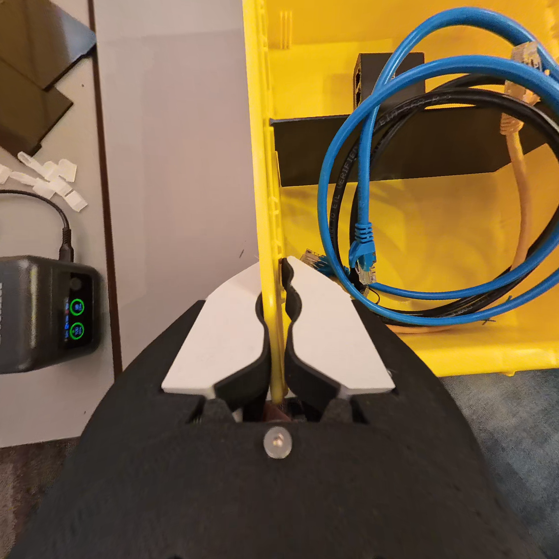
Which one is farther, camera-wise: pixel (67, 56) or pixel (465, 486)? Pixel (67, 56).
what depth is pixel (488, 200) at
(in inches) Approximately 7.2 in.
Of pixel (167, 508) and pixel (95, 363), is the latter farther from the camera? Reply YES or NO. YES.
